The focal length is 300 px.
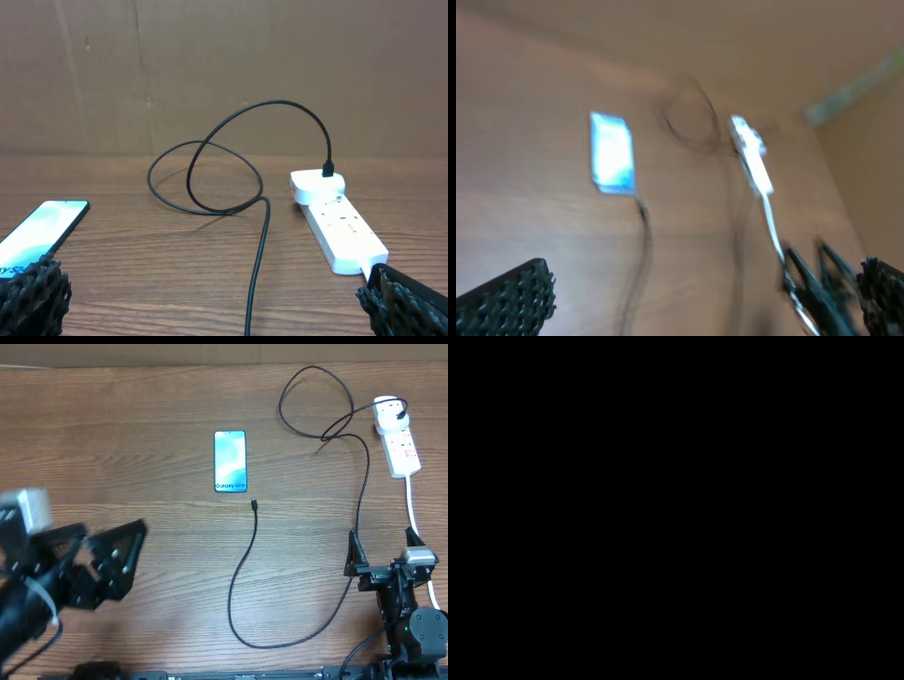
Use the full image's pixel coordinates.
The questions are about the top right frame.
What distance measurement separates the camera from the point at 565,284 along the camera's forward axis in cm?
46.4

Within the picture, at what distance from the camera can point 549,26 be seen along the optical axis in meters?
0.653

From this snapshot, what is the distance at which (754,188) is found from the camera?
79.4 centimetres

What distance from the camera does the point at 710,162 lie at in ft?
2.452

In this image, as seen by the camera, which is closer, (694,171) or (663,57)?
(694,171)

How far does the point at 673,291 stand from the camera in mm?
549

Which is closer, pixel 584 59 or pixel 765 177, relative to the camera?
pixel 584 59

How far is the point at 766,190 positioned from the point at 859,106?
0.516 metres

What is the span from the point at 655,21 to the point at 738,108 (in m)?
0.366

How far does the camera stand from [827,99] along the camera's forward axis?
3.408ft

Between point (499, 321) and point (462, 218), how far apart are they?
0.445 meters

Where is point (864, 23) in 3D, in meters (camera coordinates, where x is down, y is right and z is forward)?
(-0.376, 0.477, 0.752)

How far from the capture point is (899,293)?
0.073 m

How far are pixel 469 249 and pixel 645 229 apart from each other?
0.266 metres

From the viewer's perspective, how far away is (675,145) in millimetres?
709

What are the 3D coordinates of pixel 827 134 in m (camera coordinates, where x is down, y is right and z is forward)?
(-0.123, 0.550, 1.094)

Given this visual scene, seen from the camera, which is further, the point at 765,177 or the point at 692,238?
the point at 765,177
